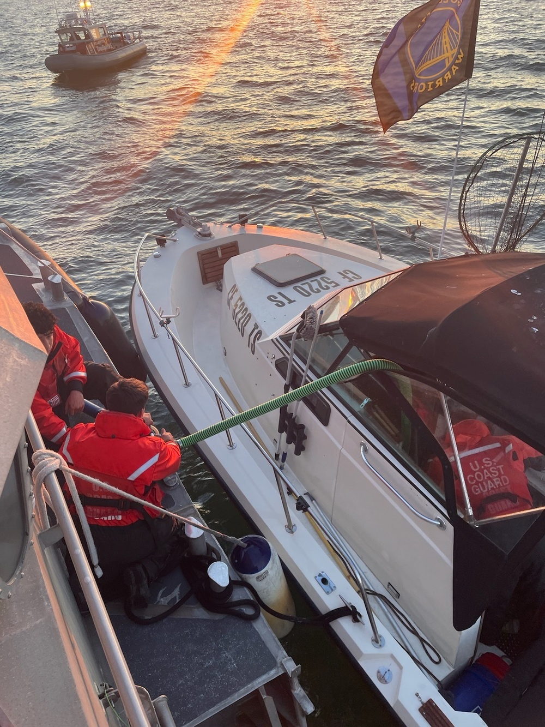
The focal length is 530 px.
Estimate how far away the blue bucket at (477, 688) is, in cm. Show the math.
Endpoints: (486, 667), (457, 710)
Physical size ≈ 29.7 cm
Size in pixels = sqrt((486 - 457)^2 + (710 - 667)^2) = 52 px
Distance from the camera = focal length * physical size / size in pixels = 530 * 29.7 / 52 = 302.7 cm
